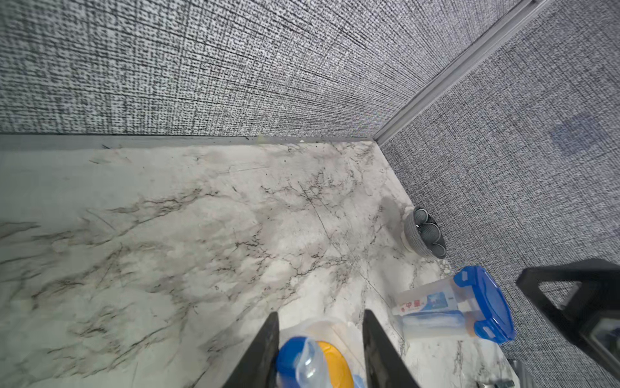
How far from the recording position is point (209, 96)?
273mm

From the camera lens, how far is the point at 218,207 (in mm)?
258

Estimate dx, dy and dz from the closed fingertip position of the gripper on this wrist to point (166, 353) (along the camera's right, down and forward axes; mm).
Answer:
(-122, 68, 79)

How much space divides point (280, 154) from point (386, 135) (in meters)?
0.450

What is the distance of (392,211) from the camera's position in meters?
0.528

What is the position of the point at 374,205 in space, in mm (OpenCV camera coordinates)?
(129, 18, 486)

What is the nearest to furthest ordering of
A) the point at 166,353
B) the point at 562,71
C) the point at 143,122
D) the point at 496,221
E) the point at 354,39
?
the point at 166,353 < the point at 143,122 < the point at 354,39 < the point at 562,71 < the point at 496,221

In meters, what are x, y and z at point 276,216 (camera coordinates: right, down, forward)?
(-0.056, 0.025, 0.305)

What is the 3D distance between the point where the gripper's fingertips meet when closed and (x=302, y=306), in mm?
187

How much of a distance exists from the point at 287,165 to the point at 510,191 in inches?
22.44

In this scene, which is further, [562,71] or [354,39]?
[562,71]

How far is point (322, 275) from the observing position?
30.8 centimetres

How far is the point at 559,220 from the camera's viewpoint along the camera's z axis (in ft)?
1.653

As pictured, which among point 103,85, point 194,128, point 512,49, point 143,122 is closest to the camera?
point 103,85

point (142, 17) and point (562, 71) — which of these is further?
point (562, 71)

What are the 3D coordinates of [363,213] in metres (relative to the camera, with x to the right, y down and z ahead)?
(0.096, 0.031, 0.444)

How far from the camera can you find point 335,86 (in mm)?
399

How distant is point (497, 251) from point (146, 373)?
753mm

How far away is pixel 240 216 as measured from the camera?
270mm

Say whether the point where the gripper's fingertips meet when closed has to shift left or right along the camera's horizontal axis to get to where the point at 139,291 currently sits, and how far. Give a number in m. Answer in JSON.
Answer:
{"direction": "left", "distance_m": 0.149}

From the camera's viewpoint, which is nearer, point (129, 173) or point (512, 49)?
point (129, 173)

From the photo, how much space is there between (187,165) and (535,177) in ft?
2.371

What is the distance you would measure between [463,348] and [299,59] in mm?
598

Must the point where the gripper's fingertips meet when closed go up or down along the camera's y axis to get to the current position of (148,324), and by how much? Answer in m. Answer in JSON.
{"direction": "down", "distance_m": 0.046}

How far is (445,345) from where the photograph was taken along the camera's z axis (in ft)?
1.367

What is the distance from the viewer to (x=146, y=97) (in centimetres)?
23.3

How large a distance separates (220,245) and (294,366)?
19.1 centimetres
